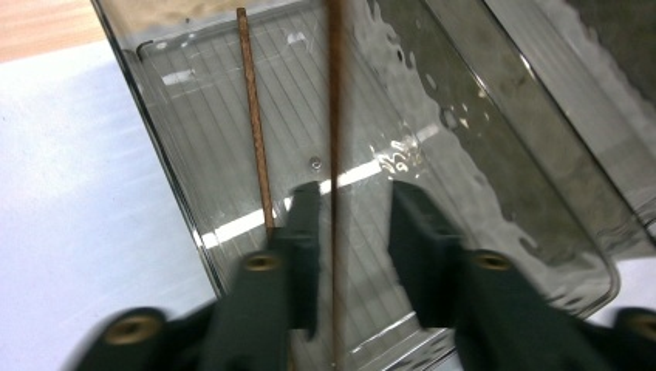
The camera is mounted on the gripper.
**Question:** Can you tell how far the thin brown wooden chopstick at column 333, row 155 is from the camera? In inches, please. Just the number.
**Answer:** 8.9

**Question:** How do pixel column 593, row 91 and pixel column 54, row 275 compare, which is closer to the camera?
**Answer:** pixel column 54, row 275

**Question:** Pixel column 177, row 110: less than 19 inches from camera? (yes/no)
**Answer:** Yes.

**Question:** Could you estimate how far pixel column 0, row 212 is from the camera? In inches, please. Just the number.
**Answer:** 7.2

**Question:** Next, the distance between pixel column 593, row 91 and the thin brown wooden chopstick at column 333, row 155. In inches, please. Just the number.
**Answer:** 9.3

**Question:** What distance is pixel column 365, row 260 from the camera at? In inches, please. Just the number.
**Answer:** 8.2

